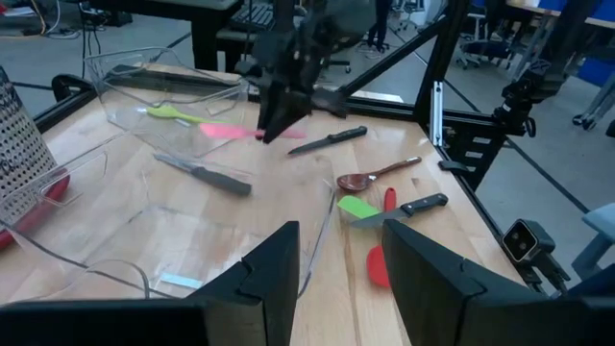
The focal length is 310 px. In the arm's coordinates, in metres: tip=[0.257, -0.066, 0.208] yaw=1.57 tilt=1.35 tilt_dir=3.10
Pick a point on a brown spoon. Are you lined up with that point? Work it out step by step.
Brown spoon: pixel (353, 183)
Spot straight below the gripper: below the picture
Offset right in the picture ≈ 0.088 m
Offset up in the picture ≈ 0.324 m
Picture right, in the arm's axes = (cos(yaw), sin(yaw)) = (cos(1.57), sin(1.57)) = (0.001, 1.000)
Picture up, in the arm's axes = (-sin(yaw), cos(yaw)) = (-1.000, 0.001)
Move = offset right * picture right + offset up * picture up = 0.088 * (0.001, 1.000) + 0.324 * (-1.000, 0.001) = (-0.324, 0.088) m
New position = tip + move = (0.257, -0.066) + (-0.324, 0.088) = (-0.067, 0.022) m
Length of the move = sqrt((-0.324)^2 + 0.088^2) = 0.336 m
Lined up (within 0.02 m)? 0.336 >= 0.02, so no
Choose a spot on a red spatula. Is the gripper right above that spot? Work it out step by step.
Red spatula: pixel (379, 279)
Spot straight below the gripper: below the picture
Offset right in the picture ≈ 0.098 m
Offset up in the picture ≈ 0.145 m
Picture right, in the arm's axes = (cos(yaw), sin(yaw)) = (cos(1.57), sin(1.57)) = (0.001, 1.000)
Picture up, in the arm's axes = (-sin(yaw), cos(yaw)) = (-1.000, 0.001)
Move = offset right * picture right + offset up * picture up = 0.098 * (0.001, 1.000) + 0.145 * (-1.000, 0.001) = (-0.145, 0.098) m
New position = tip + move = (0.257, -0.066) + (-0.145, 0.098) = (0.112, 0.032) m
Length of the move = sqrt((-0.145)^2 + 0.098^2) = 0.175 m
Lined up (within 0.02 m)? 0.175 >= 0.02, so no
